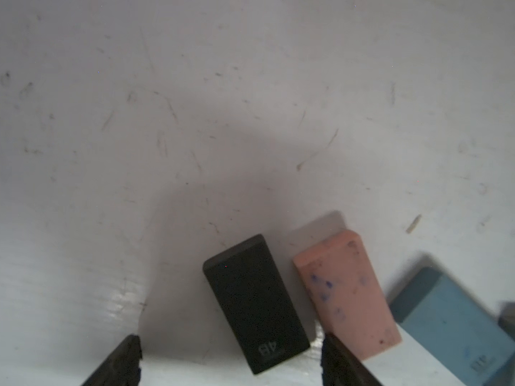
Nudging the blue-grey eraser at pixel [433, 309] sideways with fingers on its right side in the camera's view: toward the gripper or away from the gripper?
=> toward the gripper
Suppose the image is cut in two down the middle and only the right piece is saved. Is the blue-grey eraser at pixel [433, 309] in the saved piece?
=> yes
